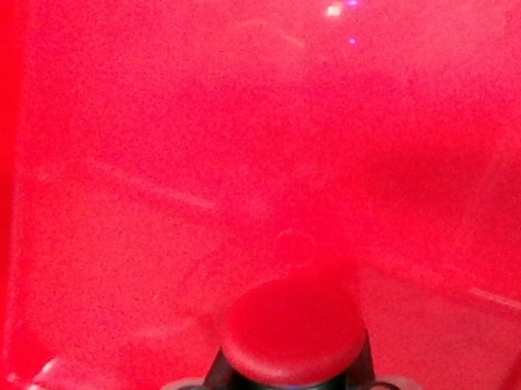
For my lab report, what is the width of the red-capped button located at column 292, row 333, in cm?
Something like 3.7 centimetres.

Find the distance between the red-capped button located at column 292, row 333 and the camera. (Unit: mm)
That's 127 millimetres.

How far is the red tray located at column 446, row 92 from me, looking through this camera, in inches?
It's roughly 6.6 inches from the lens.

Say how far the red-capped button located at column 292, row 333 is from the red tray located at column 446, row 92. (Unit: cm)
The distance is about 9.2 centimetres.

